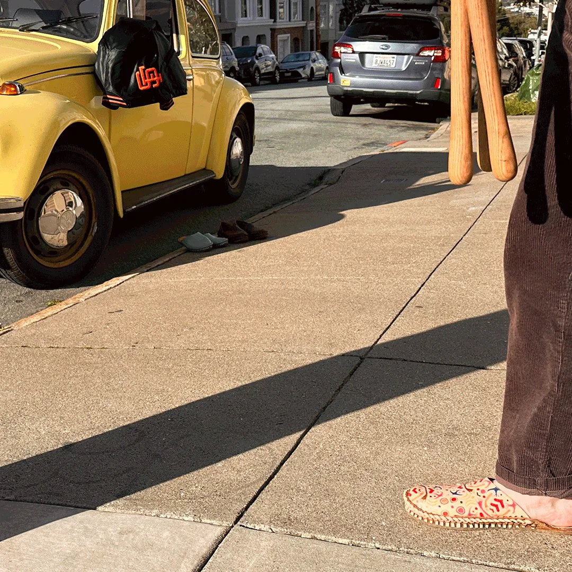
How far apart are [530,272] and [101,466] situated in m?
1.63

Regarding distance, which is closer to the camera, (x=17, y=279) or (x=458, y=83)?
(x=458, y=83)

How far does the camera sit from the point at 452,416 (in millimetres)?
3441

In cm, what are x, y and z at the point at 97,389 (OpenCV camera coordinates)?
(-81, 45, 384)

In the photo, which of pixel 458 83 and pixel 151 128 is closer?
pixel 458 83

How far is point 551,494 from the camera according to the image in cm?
251

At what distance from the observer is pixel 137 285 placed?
18.4 ft

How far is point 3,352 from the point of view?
4422mm

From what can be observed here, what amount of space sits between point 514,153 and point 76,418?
7.66ft

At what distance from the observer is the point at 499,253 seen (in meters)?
6.00

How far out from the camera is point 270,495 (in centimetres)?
286

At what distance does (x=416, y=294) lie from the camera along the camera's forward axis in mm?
5086

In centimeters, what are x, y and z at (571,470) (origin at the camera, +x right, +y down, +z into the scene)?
(79, 51, 248)

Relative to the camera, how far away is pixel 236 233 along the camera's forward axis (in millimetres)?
6660

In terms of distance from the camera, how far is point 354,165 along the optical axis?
10.9 m

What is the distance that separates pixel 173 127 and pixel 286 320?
279cm

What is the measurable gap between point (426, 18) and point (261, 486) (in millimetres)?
13840

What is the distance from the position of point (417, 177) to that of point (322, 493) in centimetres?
723

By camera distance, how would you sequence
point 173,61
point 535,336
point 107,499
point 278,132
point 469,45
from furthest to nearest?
point 278,132
point 173,61
point 107,499
point 535,336
point 469,45

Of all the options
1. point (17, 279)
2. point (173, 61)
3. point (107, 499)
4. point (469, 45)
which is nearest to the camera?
point (469, 45)

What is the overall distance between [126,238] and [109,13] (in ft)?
5.76

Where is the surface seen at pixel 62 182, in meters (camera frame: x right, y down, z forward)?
(-1.38, -0.63, 5.50)

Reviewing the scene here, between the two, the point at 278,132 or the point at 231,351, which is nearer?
the point at 231,351
